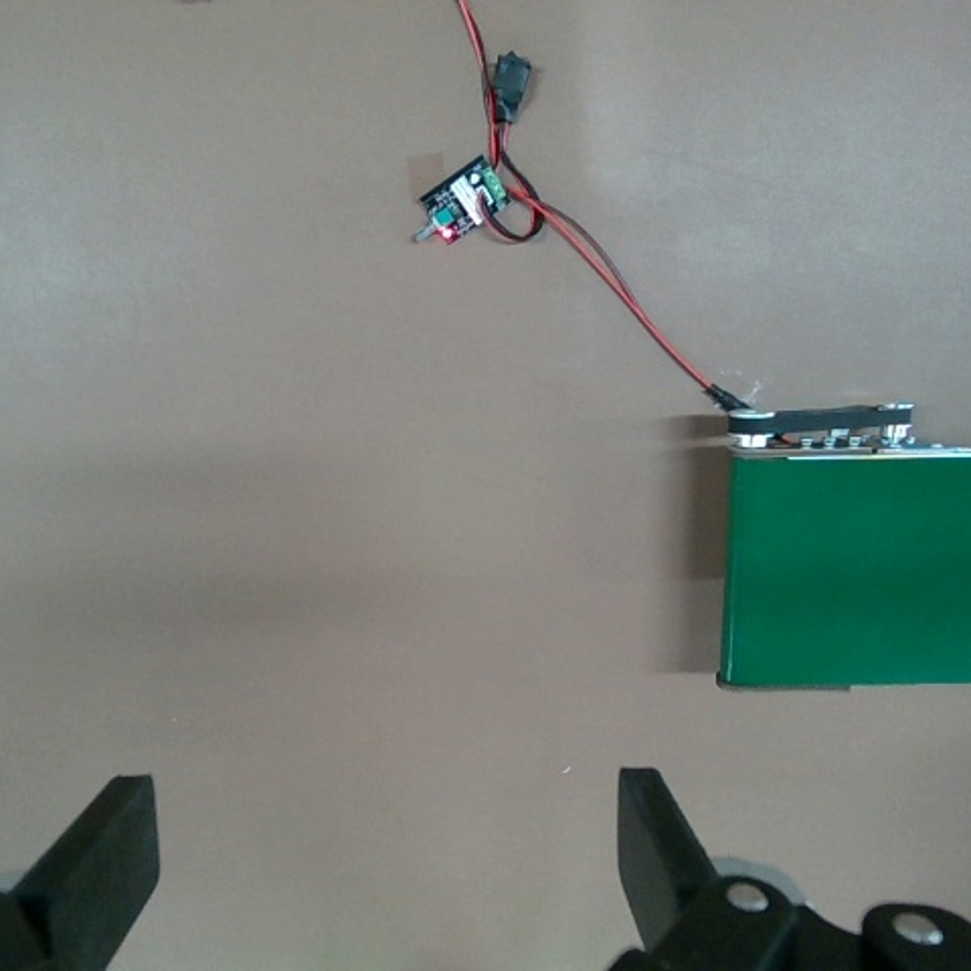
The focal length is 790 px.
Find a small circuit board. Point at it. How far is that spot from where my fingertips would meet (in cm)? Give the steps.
Where the fingertips would meet: at (392, 790), depth ≈ 16.4 cm
Small circuit board: at (472, 193), depth ≈ 50.2 cm
Forward = object depth - fingertip depth = 50.2 - 16.4 = 33.8 cm
Right of the fingertips ≈ 3.0 cm
Down from the fingertips ≈ -25.5 cm
Straight-line distance = √(forward² + right² + down²) = √(33.8² + 3.0² + (-25.5)²) = 42.4 cm
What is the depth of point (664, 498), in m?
0.549
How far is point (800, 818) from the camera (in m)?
0.596
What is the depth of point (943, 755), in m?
0.581
